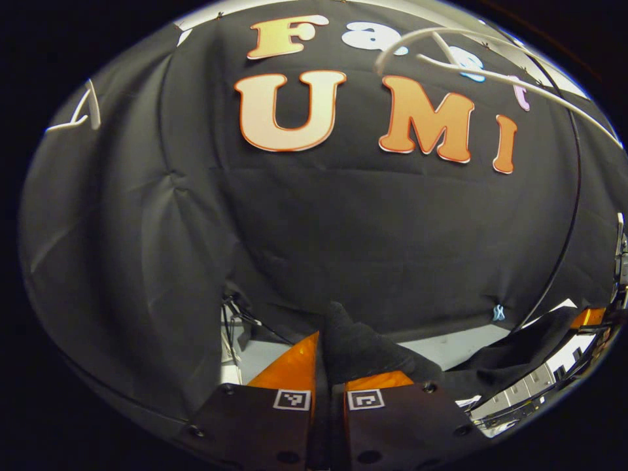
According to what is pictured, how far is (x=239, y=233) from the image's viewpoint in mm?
750

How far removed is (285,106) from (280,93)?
0.180ft

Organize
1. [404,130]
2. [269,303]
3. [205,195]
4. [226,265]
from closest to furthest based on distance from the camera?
1. [404,130]
2. [205,195]
3. [226,265]
4. [269,303]

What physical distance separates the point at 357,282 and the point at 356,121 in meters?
0.681

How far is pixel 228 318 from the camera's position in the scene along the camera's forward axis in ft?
2.871

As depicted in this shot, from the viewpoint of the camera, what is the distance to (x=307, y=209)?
0.648m

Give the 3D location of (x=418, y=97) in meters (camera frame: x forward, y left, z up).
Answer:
(0.422, -0.294, 0.460)

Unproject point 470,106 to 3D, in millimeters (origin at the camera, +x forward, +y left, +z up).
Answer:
(403, -493, 484)

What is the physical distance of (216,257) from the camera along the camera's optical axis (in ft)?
2.378

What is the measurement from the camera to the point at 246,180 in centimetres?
62.5

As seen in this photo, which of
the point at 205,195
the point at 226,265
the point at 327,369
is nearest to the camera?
the point at 327,369

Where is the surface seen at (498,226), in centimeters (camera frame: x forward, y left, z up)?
(61.2, -75.9, 4.9)

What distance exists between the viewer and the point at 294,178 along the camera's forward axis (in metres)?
0.594

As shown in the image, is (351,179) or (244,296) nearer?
(351,179)

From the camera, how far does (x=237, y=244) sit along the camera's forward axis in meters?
0.773

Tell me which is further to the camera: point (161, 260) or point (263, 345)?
point (263, 345)

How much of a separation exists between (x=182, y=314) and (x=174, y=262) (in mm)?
214

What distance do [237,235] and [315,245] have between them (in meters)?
0.303

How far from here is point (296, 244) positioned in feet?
2.389

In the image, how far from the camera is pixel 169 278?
1.749 ft

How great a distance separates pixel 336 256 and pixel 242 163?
1.606 ft

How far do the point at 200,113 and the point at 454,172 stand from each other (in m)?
0.866

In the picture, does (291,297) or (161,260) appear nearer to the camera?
(161,260)
